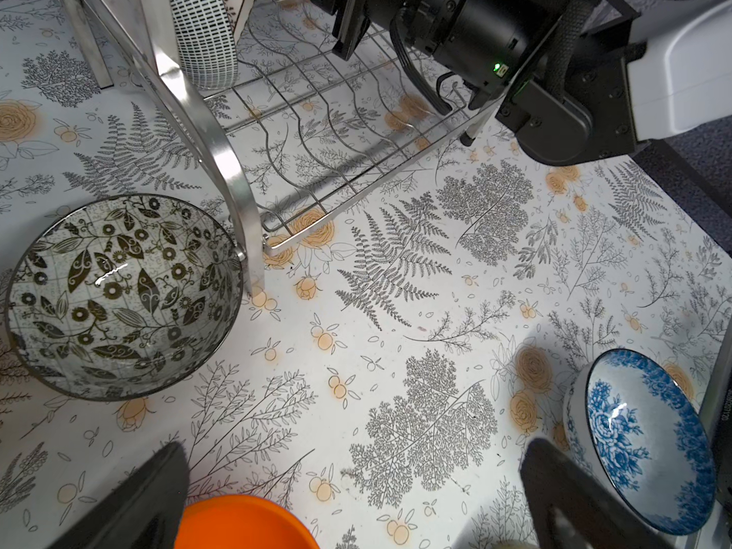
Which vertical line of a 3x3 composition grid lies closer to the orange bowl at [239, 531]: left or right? Left
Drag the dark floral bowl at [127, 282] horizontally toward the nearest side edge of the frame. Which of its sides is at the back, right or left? Right
